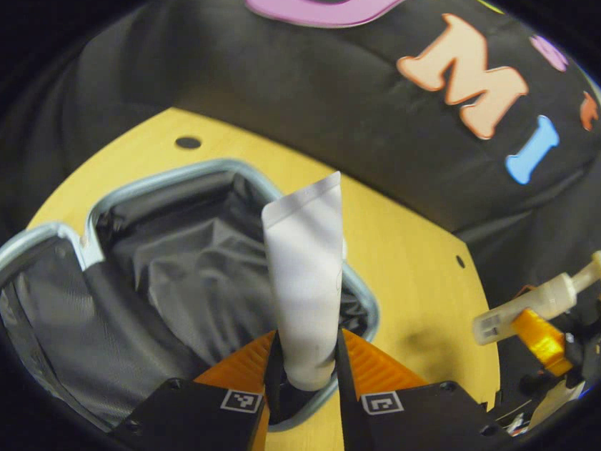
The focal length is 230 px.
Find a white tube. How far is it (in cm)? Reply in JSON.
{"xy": [303, 216], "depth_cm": 8.2}
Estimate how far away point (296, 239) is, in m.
0.083
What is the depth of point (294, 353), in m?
0.112
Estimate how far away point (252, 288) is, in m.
0.265
